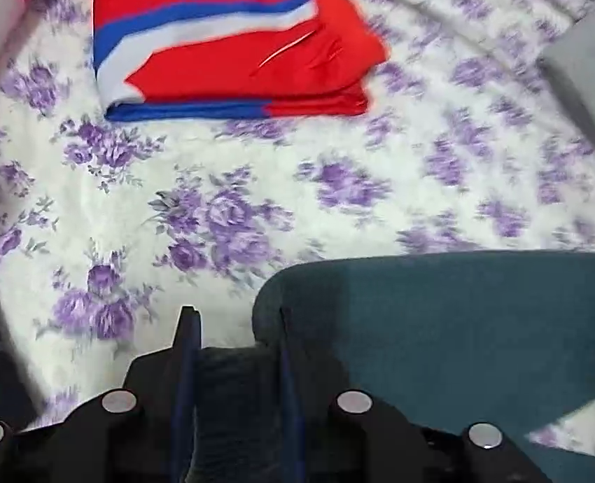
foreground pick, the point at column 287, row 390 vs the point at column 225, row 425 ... the point at column 287, row 390
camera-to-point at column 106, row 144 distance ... 248 millimeters
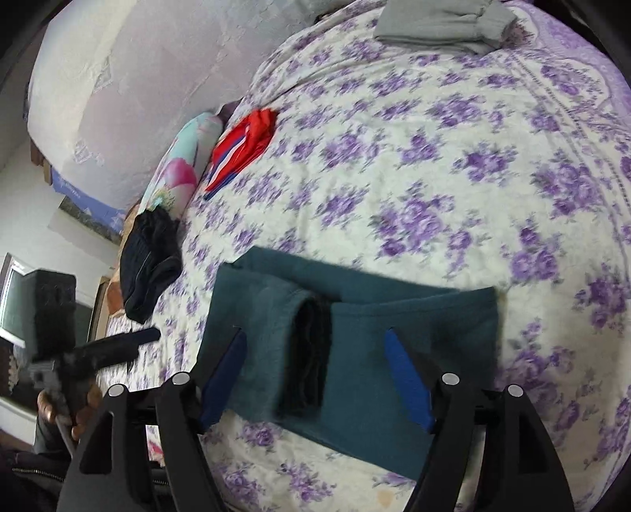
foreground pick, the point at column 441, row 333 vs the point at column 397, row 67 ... the point at column 441, row 333
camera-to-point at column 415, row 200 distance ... 205 millimeters
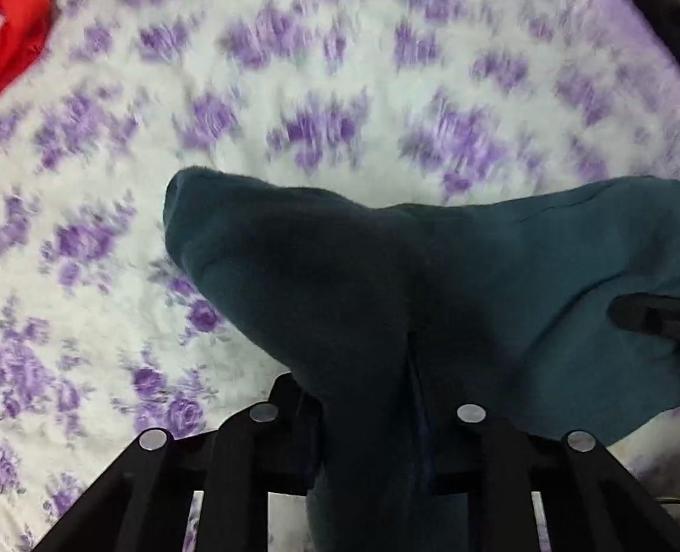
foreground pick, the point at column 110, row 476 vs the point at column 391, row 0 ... the point at column 110, row 476
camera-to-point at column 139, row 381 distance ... 155 millimeters
